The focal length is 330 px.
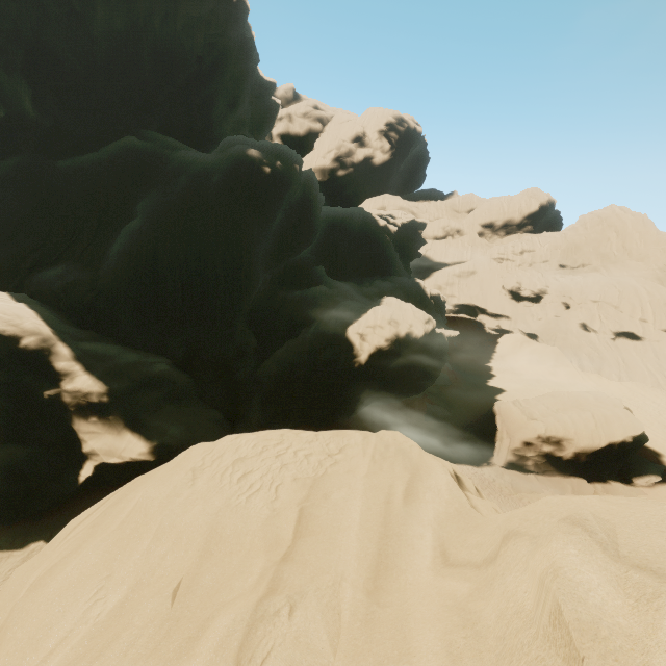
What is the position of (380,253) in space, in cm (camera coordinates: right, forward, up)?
(691, 4862, 1162)

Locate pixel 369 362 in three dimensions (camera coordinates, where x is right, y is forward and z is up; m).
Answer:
(3.01, 27.16, -2.42)

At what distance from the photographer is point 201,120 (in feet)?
136

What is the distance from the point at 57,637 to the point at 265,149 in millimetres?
37986

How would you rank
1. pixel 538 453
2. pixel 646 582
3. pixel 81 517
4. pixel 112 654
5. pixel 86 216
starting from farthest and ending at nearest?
pixel 86 216
pixel 538 453
pixel 81 517
pixel 112 654
pixel 646 582

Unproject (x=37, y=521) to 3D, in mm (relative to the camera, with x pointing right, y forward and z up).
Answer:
(-16016, 18078, -10254)

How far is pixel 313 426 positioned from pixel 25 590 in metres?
21.9

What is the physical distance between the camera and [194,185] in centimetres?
2977

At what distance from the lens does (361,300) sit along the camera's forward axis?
35.0 m

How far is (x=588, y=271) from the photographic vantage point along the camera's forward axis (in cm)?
5291

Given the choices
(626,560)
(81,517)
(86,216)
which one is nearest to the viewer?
(626,560)

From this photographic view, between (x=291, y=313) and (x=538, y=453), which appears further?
(x=291, y=313)

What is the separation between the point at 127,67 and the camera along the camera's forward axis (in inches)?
1430

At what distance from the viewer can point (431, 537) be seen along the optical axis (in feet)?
15.2

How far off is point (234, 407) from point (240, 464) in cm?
2344

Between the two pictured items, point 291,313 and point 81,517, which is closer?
point 81,517

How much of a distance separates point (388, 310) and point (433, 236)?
191ft

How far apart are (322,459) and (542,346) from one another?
53094 millimetres

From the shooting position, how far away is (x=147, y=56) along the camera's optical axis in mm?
36812

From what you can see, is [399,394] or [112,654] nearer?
[112,654]

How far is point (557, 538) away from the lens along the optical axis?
2082mm

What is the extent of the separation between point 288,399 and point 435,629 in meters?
26.5

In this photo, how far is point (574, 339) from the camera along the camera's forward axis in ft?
153
